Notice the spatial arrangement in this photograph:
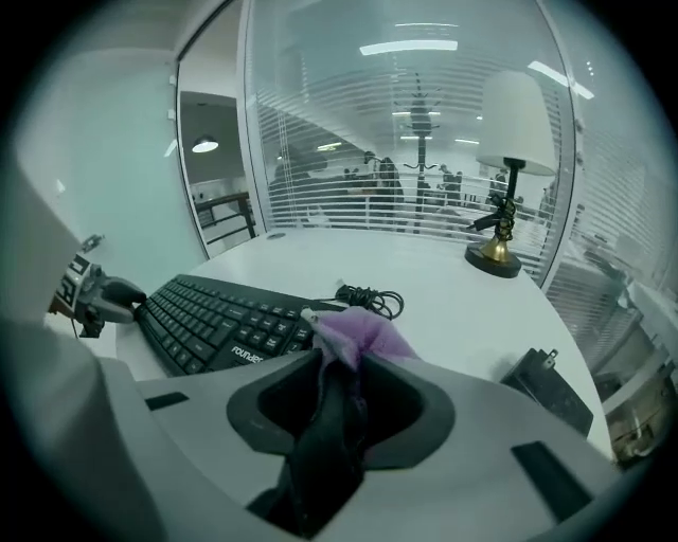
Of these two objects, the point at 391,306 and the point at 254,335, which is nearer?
the point at 254,335

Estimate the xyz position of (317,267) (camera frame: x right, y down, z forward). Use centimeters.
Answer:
(-4.8, -0.9, 31.1)

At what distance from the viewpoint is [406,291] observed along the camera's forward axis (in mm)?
229

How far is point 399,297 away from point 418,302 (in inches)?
1.70

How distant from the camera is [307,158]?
1.530 ft

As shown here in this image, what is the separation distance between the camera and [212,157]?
2444 mm

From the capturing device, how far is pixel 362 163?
41.4cm

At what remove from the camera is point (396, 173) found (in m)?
0.39

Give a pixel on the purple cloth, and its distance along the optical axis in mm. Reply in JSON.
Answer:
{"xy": [360, 333], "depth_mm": 104}

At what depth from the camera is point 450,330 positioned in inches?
6.22

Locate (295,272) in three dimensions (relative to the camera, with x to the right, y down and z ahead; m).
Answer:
(-0.089, 0.001, 0.298)

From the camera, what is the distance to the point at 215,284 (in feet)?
0.76

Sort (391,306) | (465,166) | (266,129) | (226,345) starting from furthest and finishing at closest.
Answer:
(266,129) > (465,166) > (391,306) > (226,345)

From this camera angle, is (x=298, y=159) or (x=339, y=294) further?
(x=298, y=159)

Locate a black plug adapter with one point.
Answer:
[547, 386]

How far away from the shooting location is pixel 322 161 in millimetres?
454

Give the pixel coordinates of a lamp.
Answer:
[515, 159]

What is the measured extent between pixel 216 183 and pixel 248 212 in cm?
244.8

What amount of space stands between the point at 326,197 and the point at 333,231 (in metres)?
0.12

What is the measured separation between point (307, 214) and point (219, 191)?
4.00 meters
